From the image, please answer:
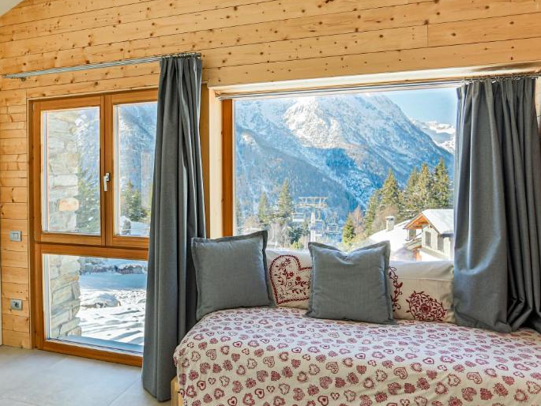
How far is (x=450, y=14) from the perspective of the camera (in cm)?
250

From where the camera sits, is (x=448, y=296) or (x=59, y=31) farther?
(x=59, y=31)

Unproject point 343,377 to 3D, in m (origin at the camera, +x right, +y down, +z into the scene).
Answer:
(0.32, 0.78, 2.02)

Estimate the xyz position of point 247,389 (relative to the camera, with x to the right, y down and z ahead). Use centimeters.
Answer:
(-12, 90, 212)

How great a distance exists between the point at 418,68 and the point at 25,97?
289 cm

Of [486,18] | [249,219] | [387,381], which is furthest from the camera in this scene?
[249,219]

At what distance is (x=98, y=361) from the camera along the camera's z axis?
320 cm

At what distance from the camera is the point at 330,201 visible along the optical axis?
117 inches

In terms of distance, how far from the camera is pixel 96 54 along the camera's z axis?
3.04 m

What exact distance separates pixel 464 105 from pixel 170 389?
238cm

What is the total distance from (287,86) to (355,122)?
1.67 feet

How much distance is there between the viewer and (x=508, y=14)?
243cm

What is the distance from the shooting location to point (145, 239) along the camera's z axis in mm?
3091

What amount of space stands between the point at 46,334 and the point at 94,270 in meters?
0.69

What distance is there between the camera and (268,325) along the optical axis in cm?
239

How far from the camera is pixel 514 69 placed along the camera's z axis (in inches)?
99.2

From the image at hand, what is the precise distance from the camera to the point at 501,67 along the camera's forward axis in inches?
98.6

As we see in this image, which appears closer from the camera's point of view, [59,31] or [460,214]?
[460,214]

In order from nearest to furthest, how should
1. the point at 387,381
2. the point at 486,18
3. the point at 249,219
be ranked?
the point at 387,381
the point at 486,18
the point at 249,219

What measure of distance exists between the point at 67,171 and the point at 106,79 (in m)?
0.81

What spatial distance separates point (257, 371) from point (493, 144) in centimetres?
174

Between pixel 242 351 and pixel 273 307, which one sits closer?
pixel 242 351

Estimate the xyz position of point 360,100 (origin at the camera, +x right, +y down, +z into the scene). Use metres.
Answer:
(0.59, -0.68, 2.90)
